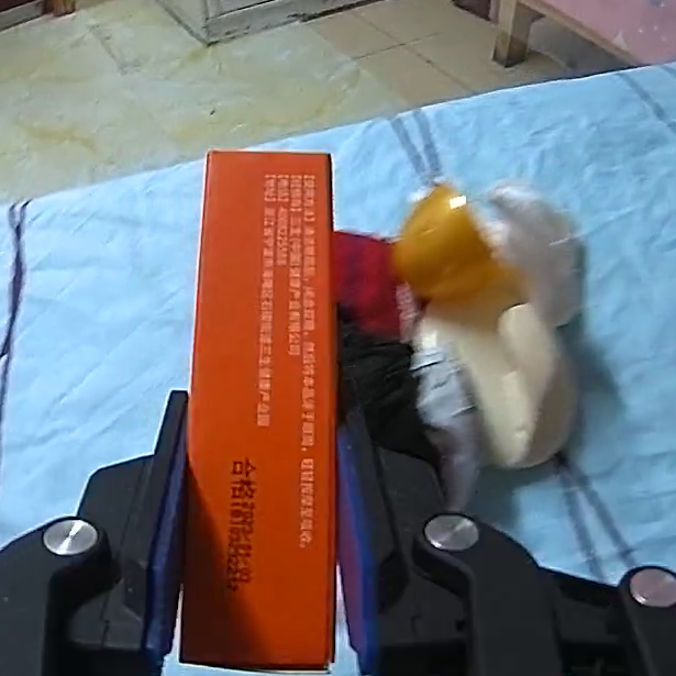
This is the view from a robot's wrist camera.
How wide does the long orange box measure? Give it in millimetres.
I'd estimate 23 mm.

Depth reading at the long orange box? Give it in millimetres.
It's about 93 mm away.

